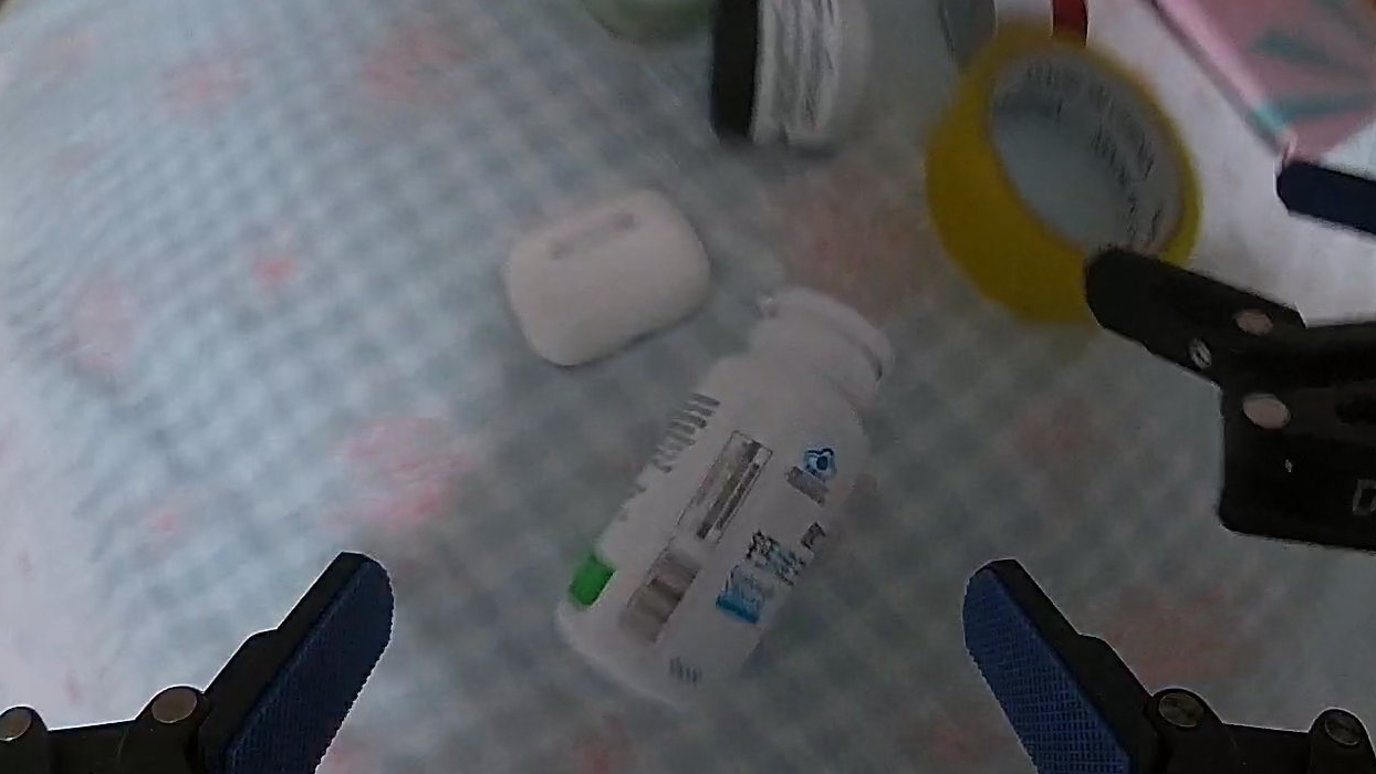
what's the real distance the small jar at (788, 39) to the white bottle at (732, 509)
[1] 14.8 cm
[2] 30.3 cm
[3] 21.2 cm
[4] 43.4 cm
1
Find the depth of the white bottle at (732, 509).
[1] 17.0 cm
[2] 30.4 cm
1
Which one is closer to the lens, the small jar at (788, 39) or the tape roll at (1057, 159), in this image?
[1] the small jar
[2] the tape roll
1
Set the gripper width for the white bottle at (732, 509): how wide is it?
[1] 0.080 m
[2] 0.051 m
2
